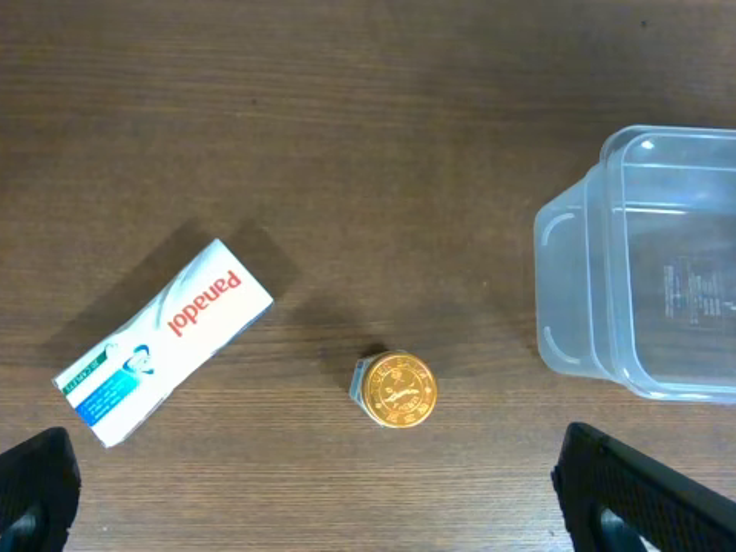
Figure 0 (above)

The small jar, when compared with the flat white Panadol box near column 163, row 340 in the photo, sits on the right.
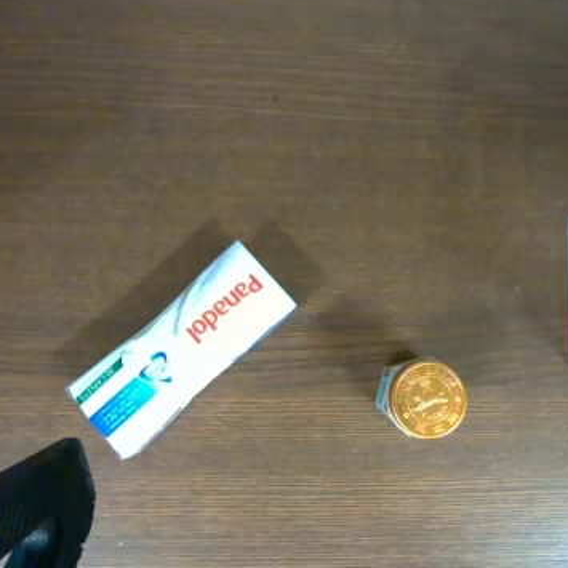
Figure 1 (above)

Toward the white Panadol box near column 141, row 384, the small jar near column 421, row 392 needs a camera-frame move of 14.5 centimeters to the left, 0.2 centimeters up and 0.9 centimeters forward.
